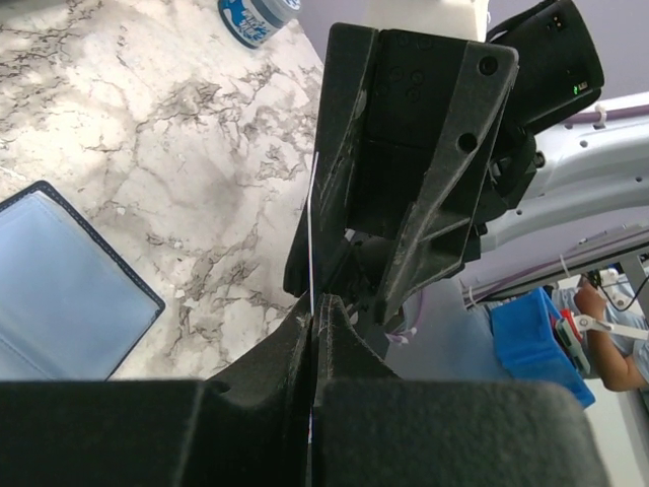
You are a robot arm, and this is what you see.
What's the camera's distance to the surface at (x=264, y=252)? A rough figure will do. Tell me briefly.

About 40cm.

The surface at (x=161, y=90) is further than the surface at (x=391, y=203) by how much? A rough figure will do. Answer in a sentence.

It's 14cm deeper.

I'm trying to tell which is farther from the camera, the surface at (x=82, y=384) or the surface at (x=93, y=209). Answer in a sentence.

My answer is the surface at (x=93, y=209).

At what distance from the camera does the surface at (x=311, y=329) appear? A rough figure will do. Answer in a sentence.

The camera is 11cm from the surface at (x=311, y=329).

